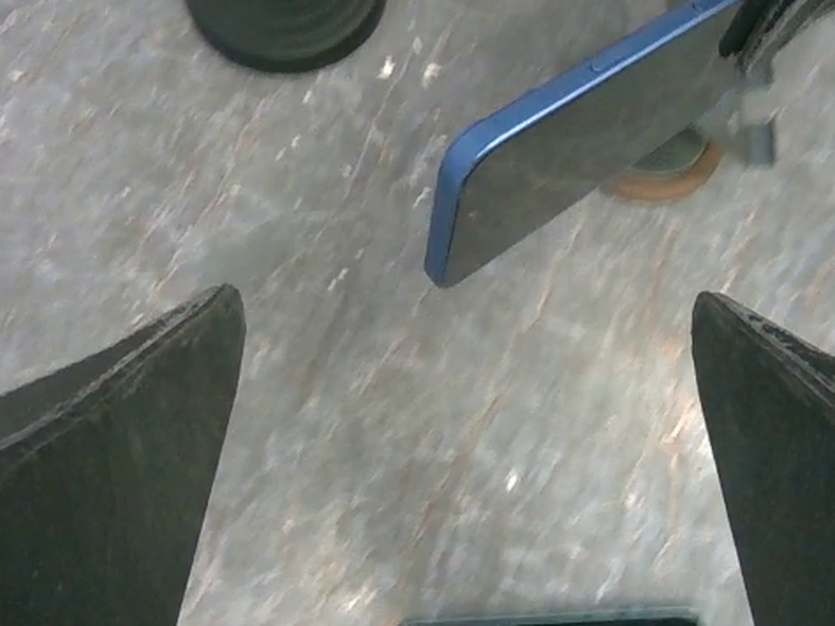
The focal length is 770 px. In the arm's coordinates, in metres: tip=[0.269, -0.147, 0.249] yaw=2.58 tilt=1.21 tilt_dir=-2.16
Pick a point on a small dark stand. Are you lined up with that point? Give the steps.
Small dark stand: pixel (288, 6)
Going straight down, the gripper lands at: (444, 409)
Gap right in the picture ~ -0.086 m
Gap up in the picture ~ 0.210 m
Picture right, in the arm's axes = (cos(yaw), sin(yaw)) = (cos(2.58), sin(2.58)) = (-0.846, 0.533)
Picture up, in the arm's axes = (-sin(yaw), cos(yaw)) = (-0.533, -0.846)
Move = gap right * picture right + gap up * picture up = -0.086 * (-0.846, 0.533) + 0.210 * (-0.533, -0.846) = (-0.039, -0.223) m
New position = tip + move = (0.269, -0.147) + (-0.039, -0.223) = (0.230, -0.370) m
Distance to move = sqrt((-0.039)**2 + (-0.223)**2) = 0.226 m
Lined up (within 0.02 m)? 0.226 >= 0.02, so no
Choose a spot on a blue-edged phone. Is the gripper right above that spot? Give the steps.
Blue-edged phone: pixel (536, 156)
Going straight down, the gripper lands at: (444, 409)
Gap right in the picture ~ 0.020 m
Gap up in the picture ~ 0.048 m
Picture right, in the arm's axes = (cos(yaw), sin(yaw)) = (cos(2.58), sin(2.58)) = (-0.846, 0.533)
Picture up, in the arm's axes = (-sin(yaw), cos(yaw)) = (-0.533, -0.846)
Move = gap right * picture right + gap up * picture up = 0.020 * (-0.846, 0.533) + 0.048 * (-0.533, -0.846) = (-0.043, -0.030) m
New position = tip + move = (0.269, -0.147) + (-0.043, -0.030) = (0.226, -0.177) m
Distance to move = sqrt((-0.043)**2 + (-0.030)**2) = 0.052 m
Lined up (within 0.02 m)? 0.052 >= 0.02, so no
